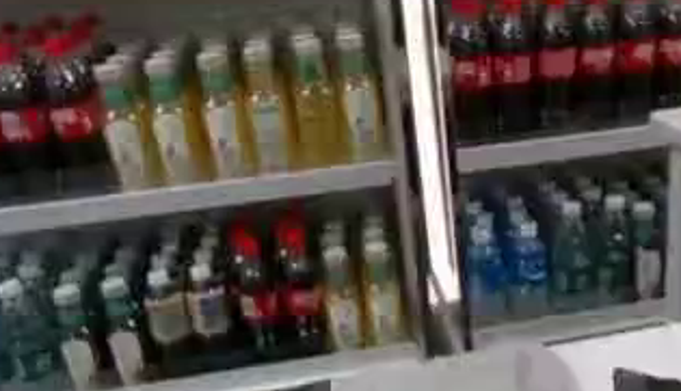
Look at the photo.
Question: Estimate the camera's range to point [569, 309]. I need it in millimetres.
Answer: Maybe 1245 millimetres.

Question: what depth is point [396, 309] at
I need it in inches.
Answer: Approximately 48.7 inches.

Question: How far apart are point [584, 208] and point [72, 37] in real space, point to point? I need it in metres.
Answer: My estimate is 0.887 metres.

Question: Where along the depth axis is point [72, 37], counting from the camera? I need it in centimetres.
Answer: Close to 121.6 centimetres.

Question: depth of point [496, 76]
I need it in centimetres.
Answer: It's 115.2 centimetres away.

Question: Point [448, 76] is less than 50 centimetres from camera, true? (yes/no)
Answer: No.

